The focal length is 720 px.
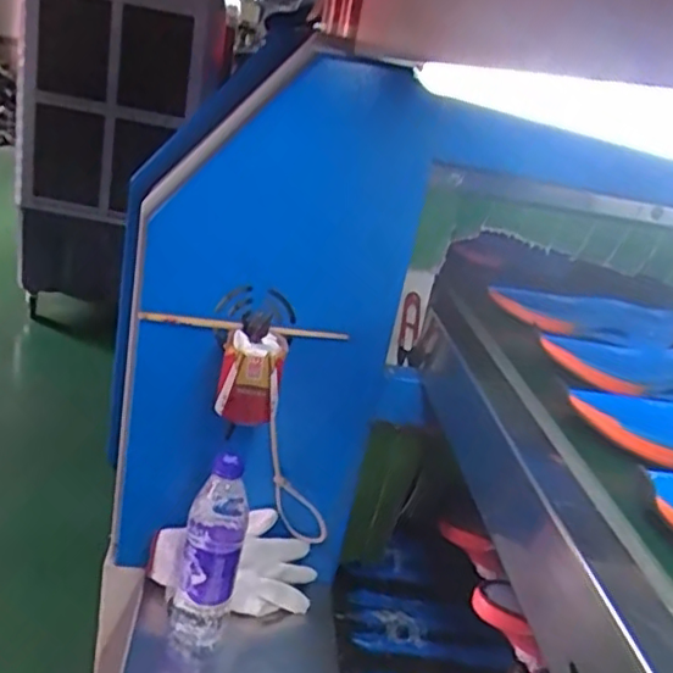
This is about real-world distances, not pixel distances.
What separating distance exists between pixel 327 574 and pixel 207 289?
0.431 m

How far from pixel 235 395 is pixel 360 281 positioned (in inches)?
8.50

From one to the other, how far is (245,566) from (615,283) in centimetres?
57.7

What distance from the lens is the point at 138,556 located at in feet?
2.875

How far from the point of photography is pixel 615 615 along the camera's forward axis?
385 mm

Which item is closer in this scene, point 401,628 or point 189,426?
point 189,426

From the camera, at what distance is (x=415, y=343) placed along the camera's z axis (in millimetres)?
847

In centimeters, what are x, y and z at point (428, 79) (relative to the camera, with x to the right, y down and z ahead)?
(7.1, -19.8, 55.4)

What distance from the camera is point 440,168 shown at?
792 millimetres

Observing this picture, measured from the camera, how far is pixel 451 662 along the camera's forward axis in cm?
89.4

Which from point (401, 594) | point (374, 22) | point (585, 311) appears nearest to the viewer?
point (374, 22)

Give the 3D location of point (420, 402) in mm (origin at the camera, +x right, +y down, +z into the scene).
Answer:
(96, 76, 824)

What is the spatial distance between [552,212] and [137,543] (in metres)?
0.628

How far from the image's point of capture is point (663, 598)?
16.31 inches

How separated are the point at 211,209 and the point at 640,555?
2.534 ft

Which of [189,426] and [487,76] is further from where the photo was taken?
[189,426]

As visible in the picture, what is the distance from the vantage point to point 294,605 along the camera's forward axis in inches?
34.09

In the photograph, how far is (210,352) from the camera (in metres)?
0.801

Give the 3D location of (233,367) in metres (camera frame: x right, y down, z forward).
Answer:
(-0.106, 0.032, 0.739)

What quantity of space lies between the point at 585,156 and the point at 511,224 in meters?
0.136

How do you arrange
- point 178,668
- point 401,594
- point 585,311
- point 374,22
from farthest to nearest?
point 401,594
point 585,311
point 178,668
point 374,22

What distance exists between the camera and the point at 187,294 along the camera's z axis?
107.6 cm

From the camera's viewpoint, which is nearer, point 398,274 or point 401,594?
point 398,274
